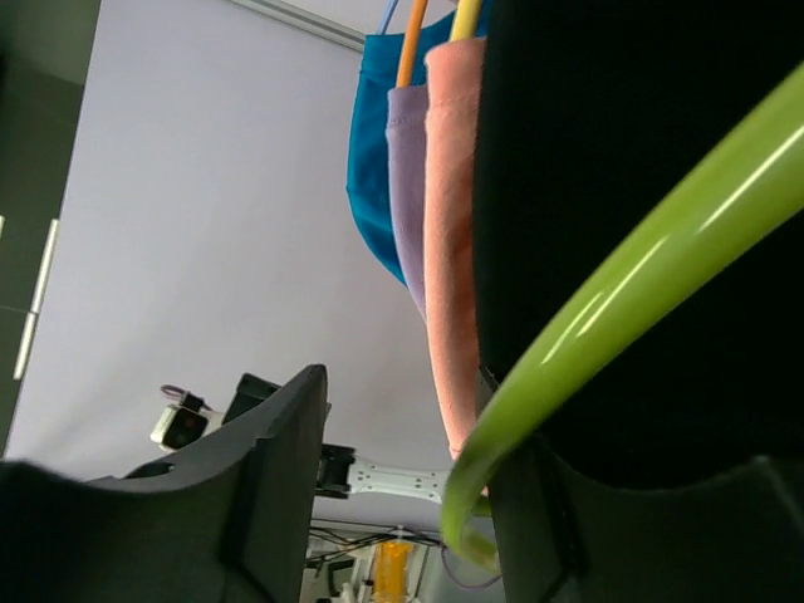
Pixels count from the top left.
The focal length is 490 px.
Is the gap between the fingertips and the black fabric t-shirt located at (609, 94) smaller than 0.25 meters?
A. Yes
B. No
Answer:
A
